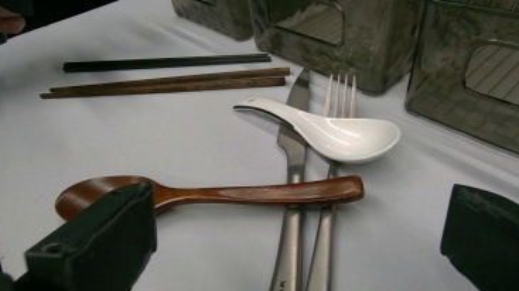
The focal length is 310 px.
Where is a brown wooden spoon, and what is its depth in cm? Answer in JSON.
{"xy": [334, 191], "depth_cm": 16.0}
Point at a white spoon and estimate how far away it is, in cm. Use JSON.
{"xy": [351, 140], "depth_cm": 18.8}
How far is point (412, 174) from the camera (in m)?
0.181
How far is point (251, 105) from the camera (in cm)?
23.0
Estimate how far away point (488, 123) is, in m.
0.181
